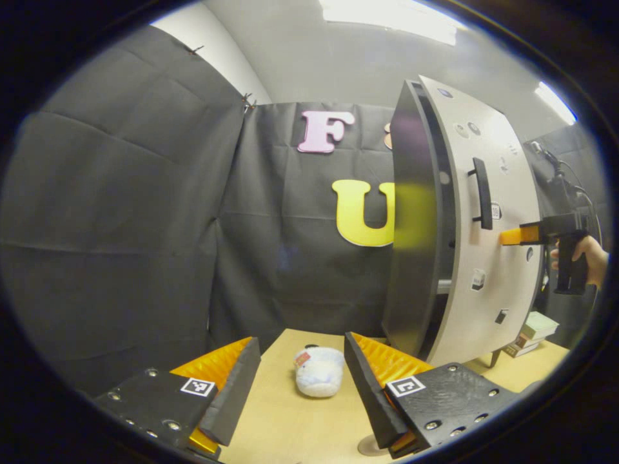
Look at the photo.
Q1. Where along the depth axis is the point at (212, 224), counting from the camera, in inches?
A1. Roughly 34.1 in.

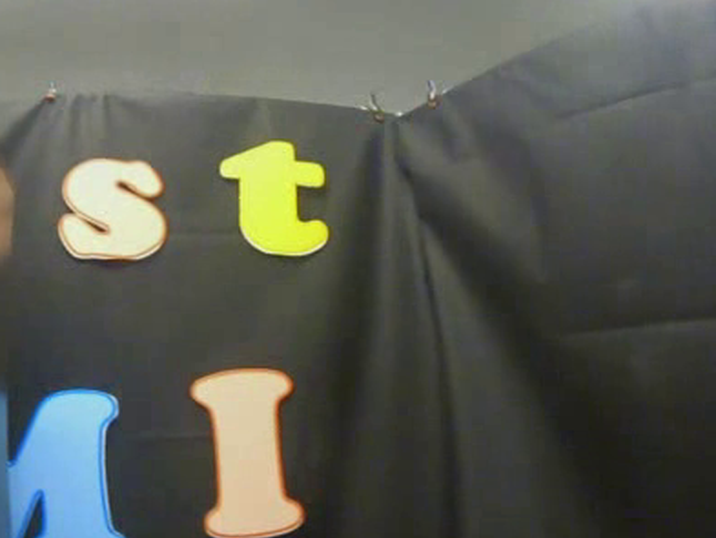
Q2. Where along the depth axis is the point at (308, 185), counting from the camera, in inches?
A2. Roughly 40.3 in.

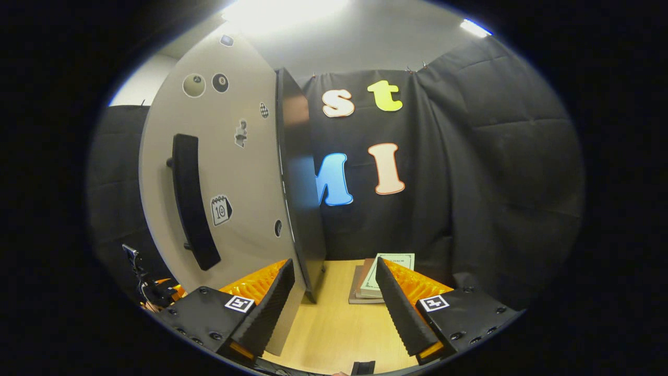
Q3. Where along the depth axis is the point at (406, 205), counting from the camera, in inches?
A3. Roughly 30.3 in.

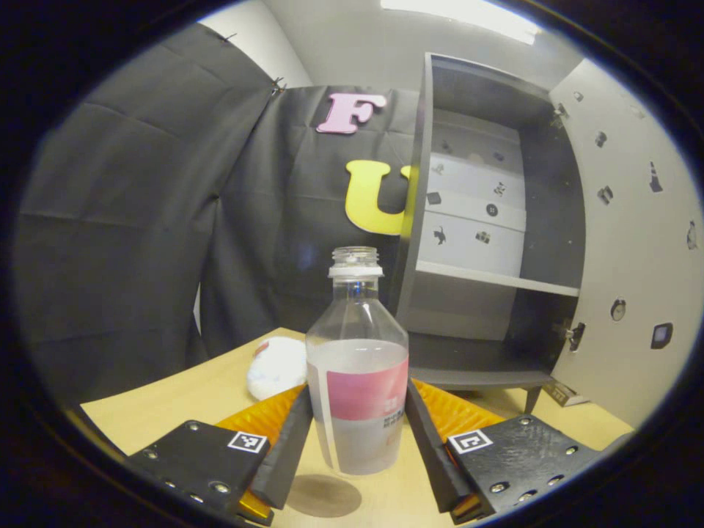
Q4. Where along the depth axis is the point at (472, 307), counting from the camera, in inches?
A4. Roughly 22.4 in.

